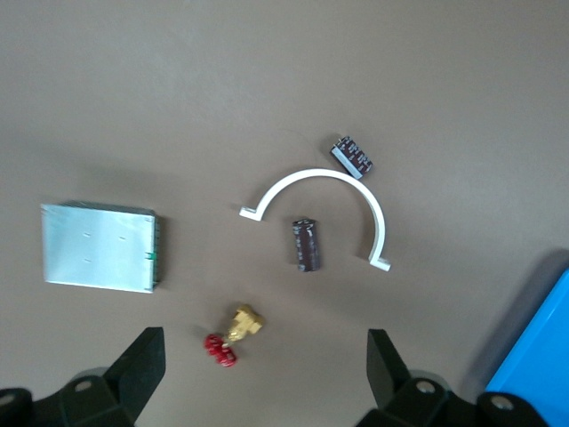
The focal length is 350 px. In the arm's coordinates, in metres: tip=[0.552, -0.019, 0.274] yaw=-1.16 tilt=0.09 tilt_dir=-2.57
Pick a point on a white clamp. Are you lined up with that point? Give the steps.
White clamp: at (253, 213)
Where the gripper would land: (276, 227)
Error right in the image ≈ -0.026 m
Error up in the image ≈ 0.023 m
Image right, in the arm's axes = (cos(yaw), sin(yaw)) = (cos(-1.16), sin(-1.16)) = (0.399, -0.917)
Image up, in the arm's axes = (-sin(yaw), cos(yaw)) = (0.917, 0.399)
Move = error right * image right + error up * image up = -0.026 * (0.399, -0.917) + 0.023 * (0.917, 0.399) = (0.011, 0.033) m
Target = tip + move = (0.552, -0.019) + (0.011, 0.033) = (0.563, 0.014) m
Length of the move = sqrt(0.011^2 + 0.033^2) = 0.035 m
Lined up (within 0.02 m)? 0.035 >= 0.02, so no
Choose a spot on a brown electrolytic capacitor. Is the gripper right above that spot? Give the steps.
Brown electrolytic capacitor: at (303, 227)
Where the gripper would land: (276, 227)
Error right in the image ≈ 0.034 m
Error up in the image ≈ 0.005 m
Image right, in the arm's axes = (cos(yaw), sin(yaw)) = (cos(-1.16), sin(-1.16)) = (0.399, -0.917)
Image up, in the arm's axes = (-sin(yaw), cos(yaw)) = (0.917, 0.399)
Move = error right * image right + error up * image up = 0.034 * (0.399, -0.917) + 0.005 * (0.917, 0.399) = (0.018, -0.029) m
Target = tip + move = (0.552, -0.019) + (0.018, -0.029) = (0.570, -0.048) m
Length of the move = sqrt(0.018^2 + (-0.029)^2) = 0.034 m
Lined up (within 0.02 m)? 0.034 >= 0.02, so no
